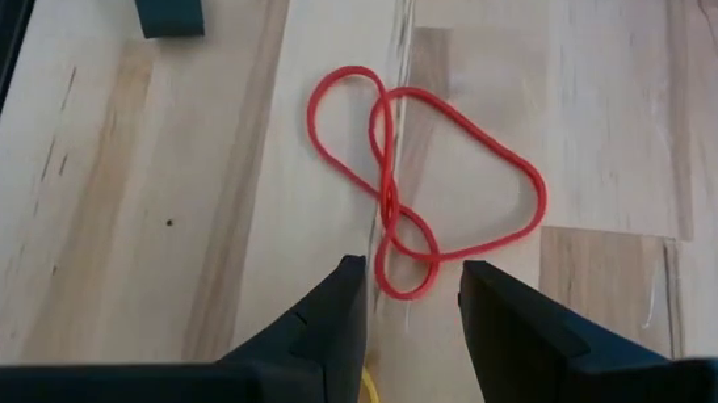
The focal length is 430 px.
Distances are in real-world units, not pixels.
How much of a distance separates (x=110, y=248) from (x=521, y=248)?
0.12 meters

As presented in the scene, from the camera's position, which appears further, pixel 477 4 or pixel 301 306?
pixel 477 4

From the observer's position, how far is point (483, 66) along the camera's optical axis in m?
0.14

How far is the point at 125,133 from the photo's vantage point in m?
0.14

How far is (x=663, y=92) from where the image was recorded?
128 mm

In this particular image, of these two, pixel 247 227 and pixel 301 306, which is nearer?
pixel 301 306

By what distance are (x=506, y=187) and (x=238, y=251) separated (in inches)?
3.28

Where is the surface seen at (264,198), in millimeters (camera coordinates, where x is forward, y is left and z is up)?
(134, 29, 1)

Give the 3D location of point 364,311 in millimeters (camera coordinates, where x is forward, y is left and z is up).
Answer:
(94, -1, -24)

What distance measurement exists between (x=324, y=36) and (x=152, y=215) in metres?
0.08

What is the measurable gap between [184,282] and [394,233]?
0.07 meters

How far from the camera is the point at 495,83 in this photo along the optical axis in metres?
0.13

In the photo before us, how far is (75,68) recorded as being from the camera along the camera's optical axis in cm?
15.0

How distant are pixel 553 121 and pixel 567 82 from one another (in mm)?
14

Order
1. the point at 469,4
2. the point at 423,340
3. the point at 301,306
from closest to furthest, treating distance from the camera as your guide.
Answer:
the point at 301,306 → the point at 423,340 → the point at 469,4

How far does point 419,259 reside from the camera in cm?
12.5

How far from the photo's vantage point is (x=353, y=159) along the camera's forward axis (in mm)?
133

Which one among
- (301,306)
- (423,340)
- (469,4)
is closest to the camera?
(301,306)

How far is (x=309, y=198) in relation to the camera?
0.434 ft

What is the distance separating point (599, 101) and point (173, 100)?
5.41 inches

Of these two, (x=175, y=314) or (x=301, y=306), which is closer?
(x=301, y=306)

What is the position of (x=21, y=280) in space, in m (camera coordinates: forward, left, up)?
(0.136, 0.105, -0.024)

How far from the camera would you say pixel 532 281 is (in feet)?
0.40
